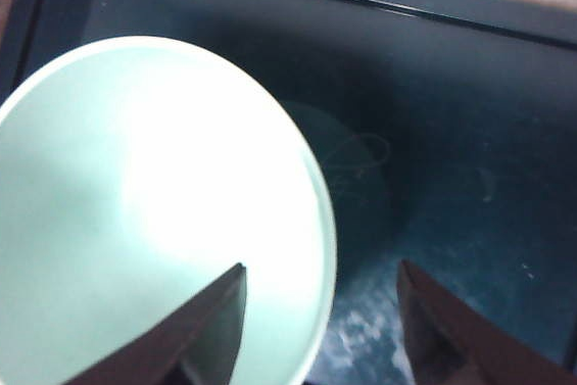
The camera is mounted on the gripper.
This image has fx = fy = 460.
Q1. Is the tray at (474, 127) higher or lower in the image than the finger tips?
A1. higher

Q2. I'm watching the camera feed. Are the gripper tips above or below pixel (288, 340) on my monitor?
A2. above

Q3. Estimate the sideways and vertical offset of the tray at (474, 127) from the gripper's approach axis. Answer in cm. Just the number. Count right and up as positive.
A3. (5.2, 2.7)

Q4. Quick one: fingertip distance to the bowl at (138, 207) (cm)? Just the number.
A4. 9.7

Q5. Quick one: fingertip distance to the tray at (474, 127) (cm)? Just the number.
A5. 7.7

